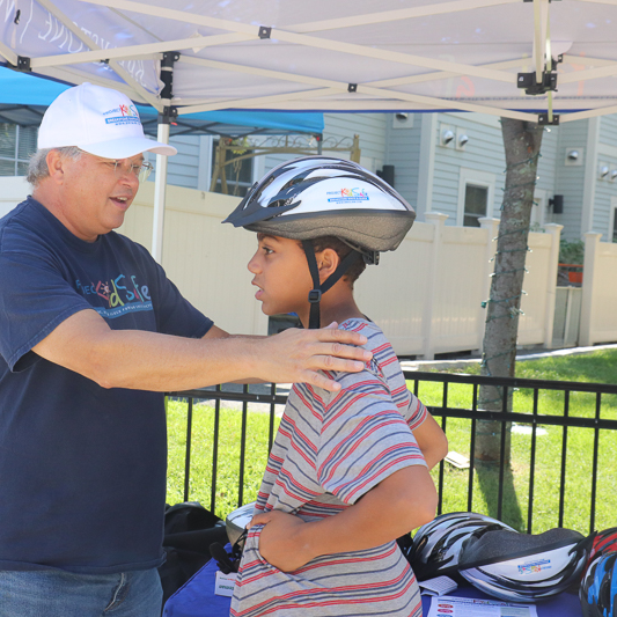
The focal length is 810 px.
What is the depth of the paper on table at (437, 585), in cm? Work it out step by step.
Endpoints: (420, 592), (456, 581)
True size ≈ 14.7 cm
Apparent size = √((456 − 420)² + (592 − 581)²) = 38 px
Depth = focal length × true size ÷ apparent size = 810 × 14.7 ÷ 38 = 313.3 cm
